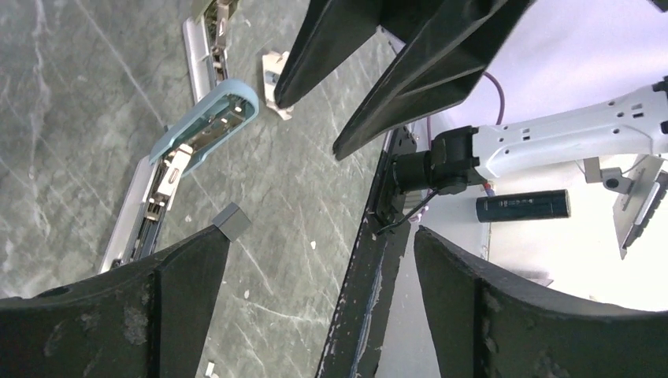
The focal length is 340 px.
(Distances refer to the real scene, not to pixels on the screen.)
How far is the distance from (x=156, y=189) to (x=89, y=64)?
107 millimetres

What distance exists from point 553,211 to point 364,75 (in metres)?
0.57

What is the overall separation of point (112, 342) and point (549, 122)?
474 mm

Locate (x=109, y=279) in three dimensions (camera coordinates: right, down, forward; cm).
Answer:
(-5.6, 2.2, 8.5)

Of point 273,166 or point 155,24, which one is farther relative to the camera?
point 273,166

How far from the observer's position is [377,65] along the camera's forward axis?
0.59 m

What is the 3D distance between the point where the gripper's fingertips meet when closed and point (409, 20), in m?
0.12

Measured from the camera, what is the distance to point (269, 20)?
0.40m

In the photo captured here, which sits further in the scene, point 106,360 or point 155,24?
point 155,24

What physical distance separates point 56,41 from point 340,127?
1.062 feet

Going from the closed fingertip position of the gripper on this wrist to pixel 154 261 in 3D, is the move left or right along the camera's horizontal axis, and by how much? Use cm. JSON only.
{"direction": "left", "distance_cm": 4.6}

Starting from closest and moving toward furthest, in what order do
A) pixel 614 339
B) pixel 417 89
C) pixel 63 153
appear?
1. pixel 614 339
2. pixel 417 89
3. pixel 63 153

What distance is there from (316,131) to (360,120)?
0.31m

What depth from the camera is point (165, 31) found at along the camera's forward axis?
0.990 feet

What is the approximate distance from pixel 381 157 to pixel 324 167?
146mm

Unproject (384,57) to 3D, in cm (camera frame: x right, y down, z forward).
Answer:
(9.4, -24.2, 61.5)

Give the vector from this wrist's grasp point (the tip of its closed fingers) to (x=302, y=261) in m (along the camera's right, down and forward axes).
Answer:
(-0.030, 0.064, 0.248)

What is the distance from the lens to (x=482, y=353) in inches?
3.23

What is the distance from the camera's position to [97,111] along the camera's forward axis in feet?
0.83

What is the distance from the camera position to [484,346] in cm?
8.1

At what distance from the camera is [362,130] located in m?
0.15

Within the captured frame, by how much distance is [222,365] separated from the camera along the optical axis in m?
0.30

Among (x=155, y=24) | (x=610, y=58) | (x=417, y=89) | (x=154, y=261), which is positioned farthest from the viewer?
(x=610, y=58)

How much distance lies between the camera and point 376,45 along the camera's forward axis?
59.7 centimetres

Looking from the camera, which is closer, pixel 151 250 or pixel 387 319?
pixel 151 250

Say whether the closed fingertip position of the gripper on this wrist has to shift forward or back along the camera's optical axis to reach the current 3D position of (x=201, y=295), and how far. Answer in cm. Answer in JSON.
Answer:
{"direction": "back", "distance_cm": 2.9}

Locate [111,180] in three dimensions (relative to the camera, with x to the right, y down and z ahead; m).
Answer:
(-0.167, -0.008, 0.254)
